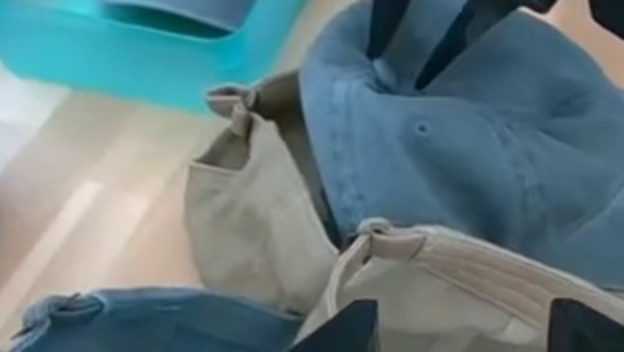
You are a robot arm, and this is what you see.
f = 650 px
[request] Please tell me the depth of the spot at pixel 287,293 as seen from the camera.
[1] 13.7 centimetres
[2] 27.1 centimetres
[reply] [2]
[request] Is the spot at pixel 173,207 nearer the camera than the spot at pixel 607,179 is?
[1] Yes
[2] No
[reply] [2]
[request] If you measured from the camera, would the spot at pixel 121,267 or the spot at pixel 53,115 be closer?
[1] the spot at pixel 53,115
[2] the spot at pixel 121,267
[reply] [2]
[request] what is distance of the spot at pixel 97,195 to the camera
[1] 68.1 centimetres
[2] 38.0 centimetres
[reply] [2]
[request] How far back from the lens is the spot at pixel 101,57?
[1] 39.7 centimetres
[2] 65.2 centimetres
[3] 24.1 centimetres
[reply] [1]
